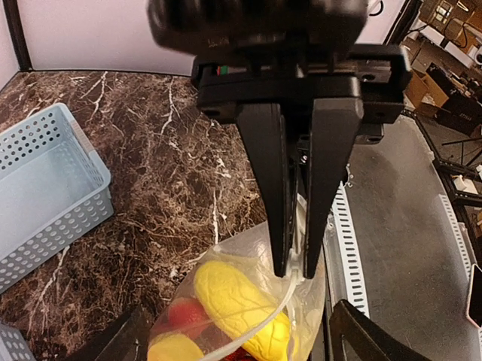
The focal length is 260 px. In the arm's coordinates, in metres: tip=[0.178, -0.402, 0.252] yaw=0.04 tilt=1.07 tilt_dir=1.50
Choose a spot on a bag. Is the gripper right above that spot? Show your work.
Bag: pixel (231, 304)
Going straight down, the gripper lands at: (200, 338)
Offset right in the picture ≈ 0.012 m
Offset up in the picture ≈ 0.022 m
Picture right, in the arm's axes = (cos(yaw), sin(yaw)) = (cos(0.04), sin(0.04)) = (0.999, 0.040)
Picture up, in the arm's axes = (-sin(yaw), cos(yaw)) = (-0.040, 0.999)
Move = offset right × picture right + offset up × picture up = 0.012 × (0.999, 0.040) + 0.022 × (-0.040, 0.999) = (0.011, 0.022) m
Target = tip + move = (0.178, -0.402) + (0.011, 0.022) = (0.189, -0.380) m
Distance to move = √(0.011² + 0.022²) = 0.025 m
Lined up (within 0.02 m)? 0.025 ≥ 0.02, so no
